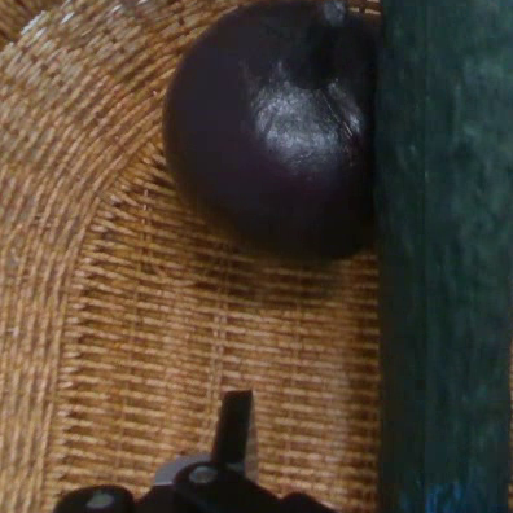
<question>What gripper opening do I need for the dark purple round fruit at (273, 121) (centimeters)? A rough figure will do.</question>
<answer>6 centimetres</answer>
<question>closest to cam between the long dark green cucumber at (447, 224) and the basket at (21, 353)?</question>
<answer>The long dark green cucumber</answer>
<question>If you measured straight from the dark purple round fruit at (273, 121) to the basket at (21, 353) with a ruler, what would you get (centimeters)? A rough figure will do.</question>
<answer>13 centimetres</answer>
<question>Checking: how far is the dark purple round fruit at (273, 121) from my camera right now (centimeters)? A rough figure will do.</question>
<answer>21 centimetres</answer>
